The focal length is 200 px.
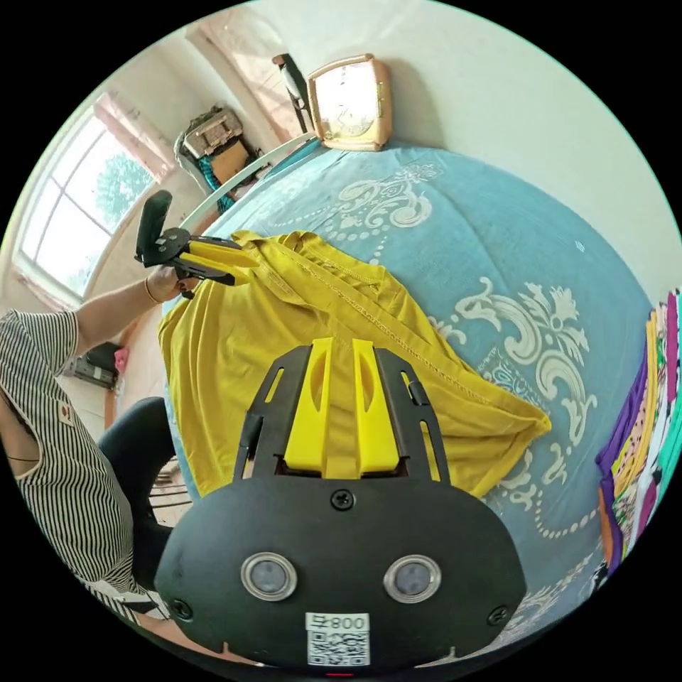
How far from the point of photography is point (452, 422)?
203 millimetres

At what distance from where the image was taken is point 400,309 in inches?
11.00

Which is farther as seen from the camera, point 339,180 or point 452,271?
point 339,180

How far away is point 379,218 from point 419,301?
23.7cm

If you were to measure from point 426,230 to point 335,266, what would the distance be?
0.20m

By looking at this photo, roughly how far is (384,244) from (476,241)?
0.585 ft

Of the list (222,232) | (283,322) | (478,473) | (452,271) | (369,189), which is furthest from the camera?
(222,232)

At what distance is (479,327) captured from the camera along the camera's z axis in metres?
0.25

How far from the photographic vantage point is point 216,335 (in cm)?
39.3

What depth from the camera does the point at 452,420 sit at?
204 millimetres

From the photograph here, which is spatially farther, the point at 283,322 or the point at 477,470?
the point at 283,322

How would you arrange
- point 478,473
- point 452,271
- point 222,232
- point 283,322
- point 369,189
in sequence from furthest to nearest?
point 222,232
point 369,189
point 283,322
point 452,271
point 478,473

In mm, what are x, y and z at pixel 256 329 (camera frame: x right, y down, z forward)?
(-170, -32, 364)

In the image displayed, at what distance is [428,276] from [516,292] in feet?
0.50

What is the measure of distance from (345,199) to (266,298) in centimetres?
35.0

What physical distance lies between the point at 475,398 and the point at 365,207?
0.47m

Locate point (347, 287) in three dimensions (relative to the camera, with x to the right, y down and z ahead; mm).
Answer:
(5, -100, 331)

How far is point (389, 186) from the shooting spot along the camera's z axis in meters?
0.42

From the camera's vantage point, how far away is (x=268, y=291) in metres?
0.39

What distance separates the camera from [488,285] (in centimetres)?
25.9

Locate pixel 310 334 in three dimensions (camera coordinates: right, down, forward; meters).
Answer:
(-0.055, -0.018, 0.316)

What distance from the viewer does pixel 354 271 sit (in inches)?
13.66

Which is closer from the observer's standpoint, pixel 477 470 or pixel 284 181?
pixel 477 470
